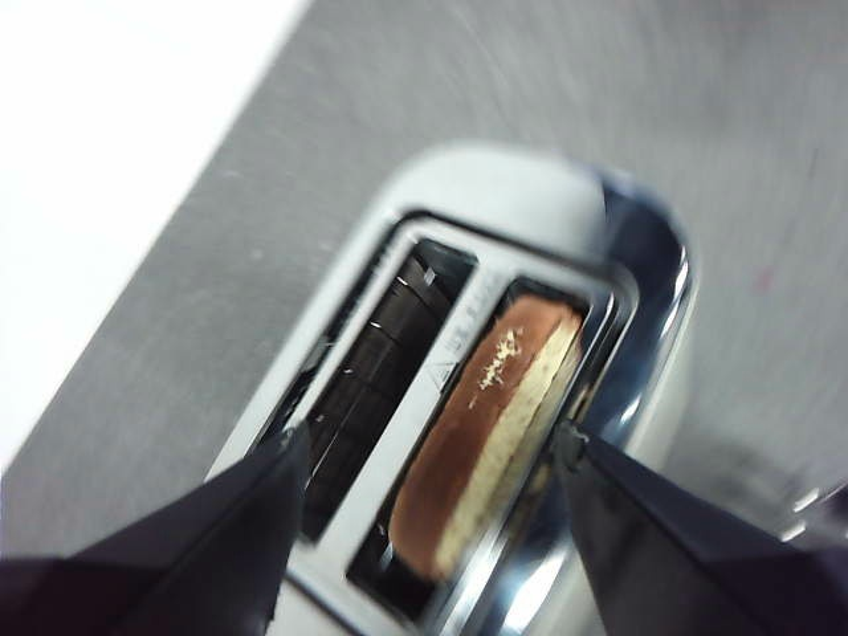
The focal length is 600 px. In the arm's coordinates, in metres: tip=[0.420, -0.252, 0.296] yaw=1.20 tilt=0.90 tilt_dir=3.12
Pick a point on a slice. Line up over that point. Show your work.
Slice: pixel (443, 504)
Going straight down, the gripper lands at: (545, 510)
Offset right in the picture ~ -0.020 m
Offset up in the picture ~ -0.004 m
Picture right, in the arm's axes = (cos(yaw), sin(yaw)) = (cos(1.20), sin(1.20)) = (0.362, 0.932)
Picture up, in the arm's axes = (-sin(yaw), cos(yaw)) = (-0.932, 0.362)
Move = offset right * picture right + offset up * picture up = -0.020 * (0.362, 0.932) + (-0.004) * (-0.932, 0.362) = (-0.004, -0.020) m
Goal = tip + move = (0.420, -0.252) + (-0.004, -0.020) = (0.416, -0.272) m
Distance to move = sqrt((-0.004)**2 + (-0.020)**2) = 0.02040 m
Lined up already (within 0.02 m)? 0.02040 >= 0.02, so no
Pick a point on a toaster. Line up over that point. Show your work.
Toaster: pixel (478, 225)
Going straight down, the gripper lands at: (545, 510)
Offset right in the picture ~ -0.018 m
Offset up in the picture ~ 0.124 m
Picture right, in the arm's axes = (cos(yaw), sin(yaw)) = (cos(1.20), sin(1.20)) = (0.362, 0.932)
Picture up, in the arm's axes = (-sin(yaw), cos(yaw)) = (-0.932, 0.362)
Move = offset right * picture right + offset up * picture up = -0.018 * (0.362, 0.932) + 0.124 * (-0.932, 0.362) = (-0.122, 0.028) m
Goal = tip + move = (0.420, -0.252) + (-0.122, 0.028) = (0.298, -0.224) m
Distance to move = sqrt((-0.122)**2 + 0.028**2) = 0.125 m
Lined up already (within 0.02 m)? 0.125 >= 0.02, so no
